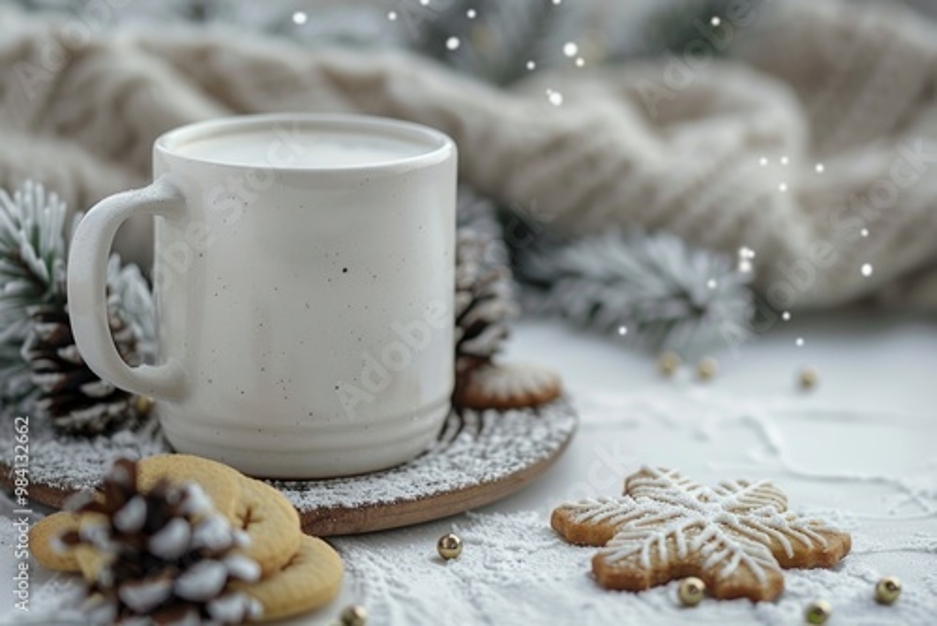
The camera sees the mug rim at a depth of 59.9 cm.
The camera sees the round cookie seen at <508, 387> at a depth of 62.3 cm.
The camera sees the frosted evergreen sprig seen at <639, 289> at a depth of 70.7 cm.
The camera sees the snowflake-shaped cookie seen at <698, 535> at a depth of 53.6 cm.
